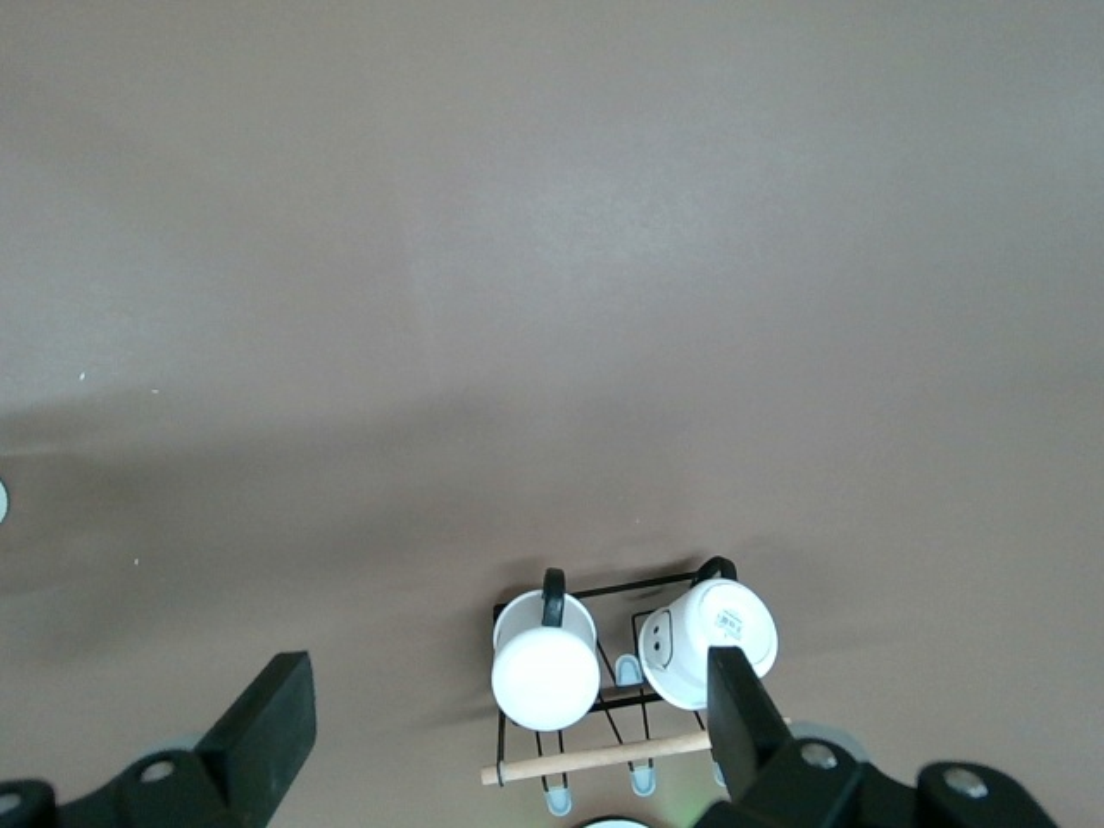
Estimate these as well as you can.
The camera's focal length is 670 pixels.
### I'd like to know the width of the cup located at [545, 677]. Use cm. Just the number.
8.1

### The cup located at [545, 677]: how long in cm? Just the number.
12.5

### what is distance between the mug rack located at [652, 749] and the cup located at [545, 677]
Use cm. Just the number.
10.4

